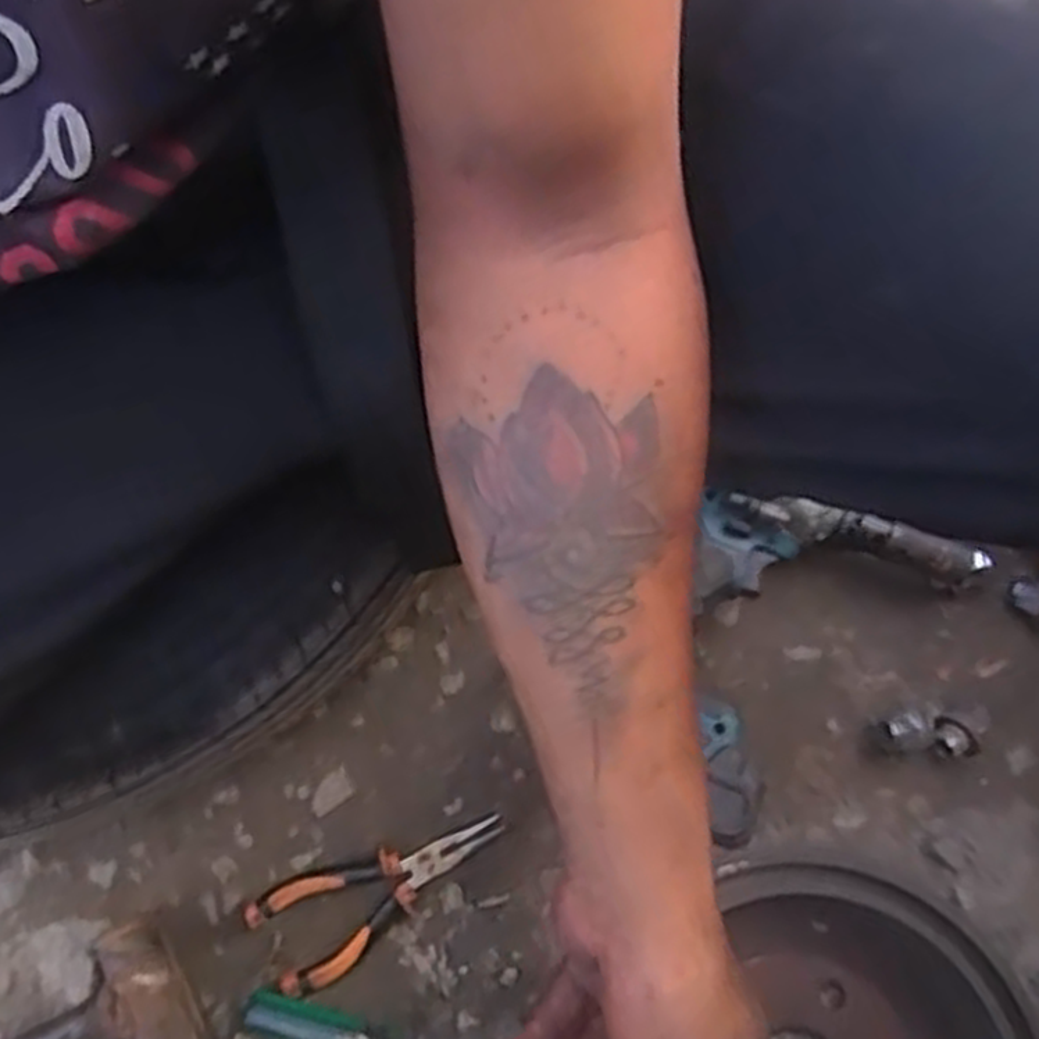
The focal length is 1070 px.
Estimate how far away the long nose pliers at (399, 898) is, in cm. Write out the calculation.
Edges: (249, 928), (502, 815)
Real span across the line of sight ≈ 15.9 cm
Span in the image = √((502 - 249)² + (928 - 815)²) = 277 px
Distance = focal length · real span / span in the image = 1070 · 15.9 / 277 = 61.4 cm
